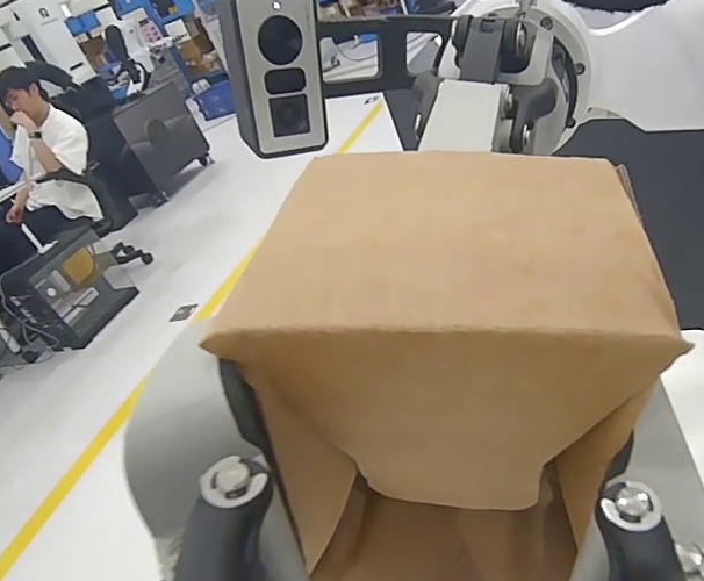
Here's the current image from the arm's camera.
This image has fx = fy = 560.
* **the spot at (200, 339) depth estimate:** 0.1 m
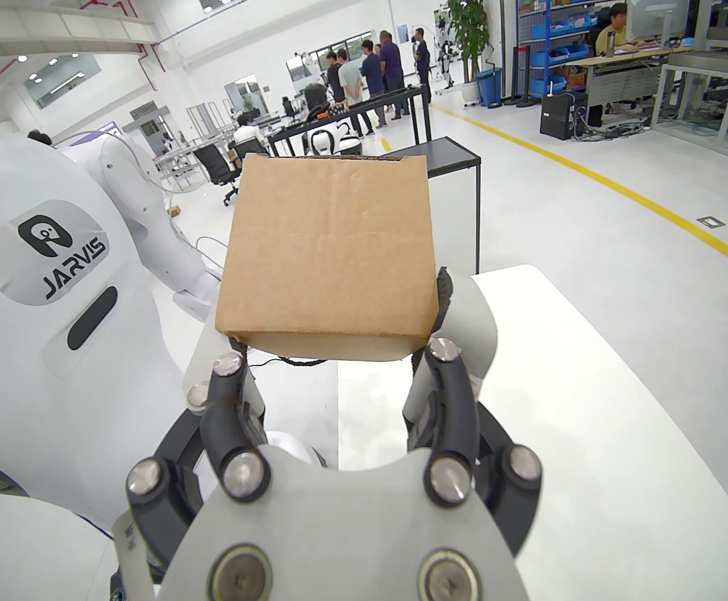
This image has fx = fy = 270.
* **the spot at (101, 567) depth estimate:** 1.1 m
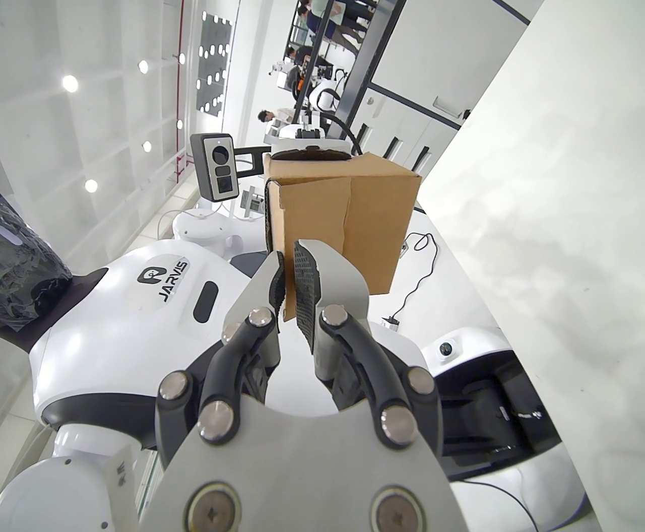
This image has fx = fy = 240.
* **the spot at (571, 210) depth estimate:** 0.3 m
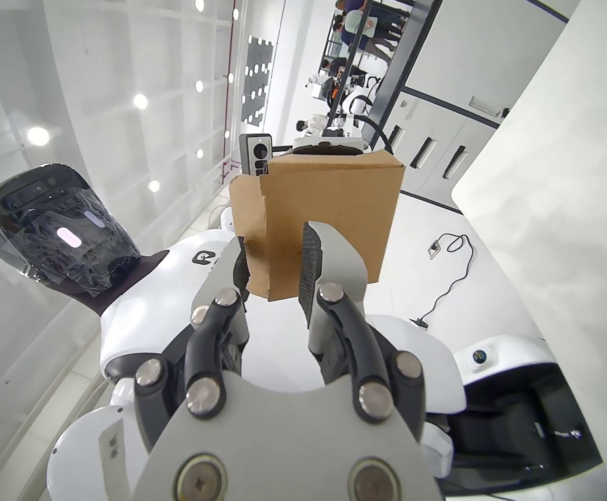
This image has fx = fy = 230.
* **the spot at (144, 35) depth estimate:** 3.6 m
